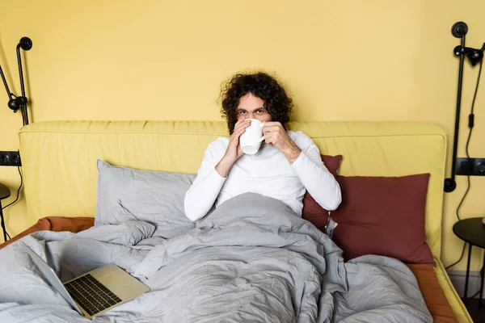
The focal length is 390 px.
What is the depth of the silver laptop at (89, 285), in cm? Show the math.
Endpoints: (35, 265), (150, 289)
Real span ≈ 36.9 cm
Apparent span = sqrt((150 - 35)^2 + (289 - 265)^2) = 117 px
Distance = focal length * real span / apparent span = 390 * 36.9 / 117 = 123.0 cm
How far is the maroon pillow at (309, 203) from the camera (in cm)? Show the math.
Endpoints: (338, 154), (322, 231)
Real span ≈ 32.2 cm
Apparent span = sqrt((338 - 322)^2 + (231 - 154)^2) = 79 px
Distance = focal length * real span / apparent span = 390 * 32.2 / 79 = 159.0 cm
